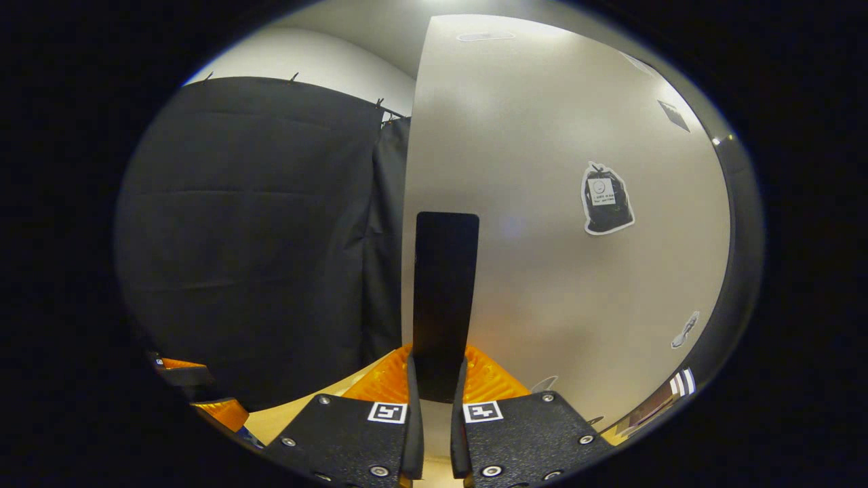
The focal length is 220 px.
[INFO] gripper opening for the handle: 0.034 m
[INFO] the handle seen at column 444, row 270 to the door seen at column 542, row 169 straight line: 0.118 m
